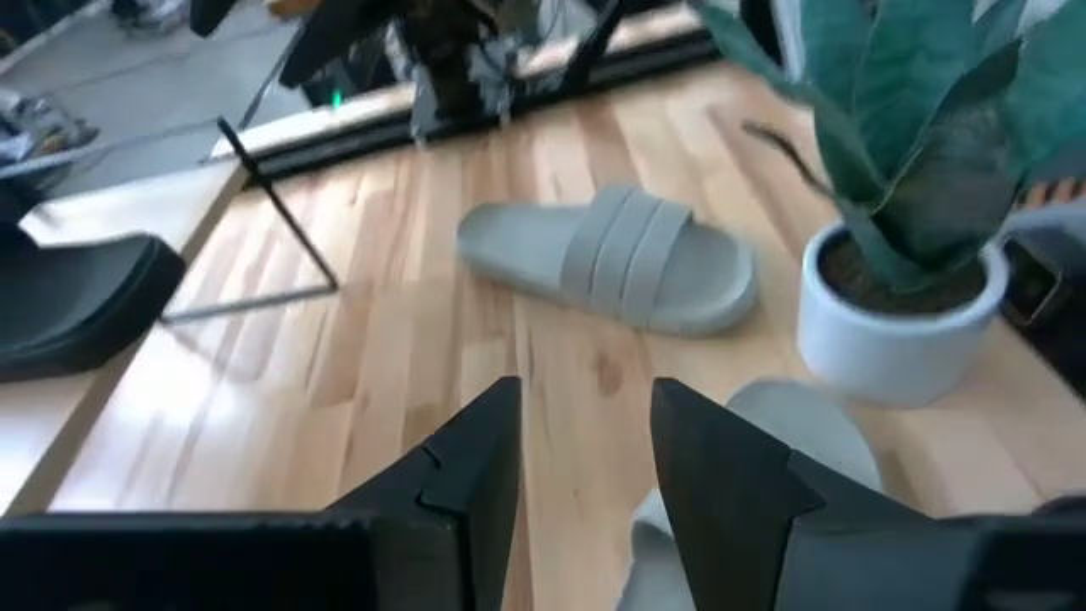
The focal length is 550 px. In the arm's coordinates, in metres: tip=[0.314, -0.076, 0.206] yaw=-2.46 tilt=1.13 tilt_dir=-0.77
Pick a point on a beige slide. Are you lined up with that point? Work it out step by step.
Beige slide: pixel (616, 255)
Spot straight below the gripper: below the picture
Gap right in the picture ≈ -0.002 m
Gap up in the picture ≈ 0.237 m
Picture right, in the arm's axes = (cos(yaw), sin(yaw)) = (cos(-2.46), sin(-2.46)) = (-0.777, -0.630)
Picture up, in the arm's axes = (-sin(yaw), cos(yaw)) = (0.630, -0.777)
Move = gap right × picture right + gap up × picture up = -0.002 × (-0.777, -0.630) + 0.237 × (0.630, -0.777) = (0.151, -0.183) m
Goal = tip + move = (0.314, -0.076) + (0.151, -0.183) = (0.465, -0.259) m
Distance to move = √(0.151² + (-0.183)²) = 0.237 m
Lined up (within 0.02 m)? 0.237 ≥ 0.02, so no
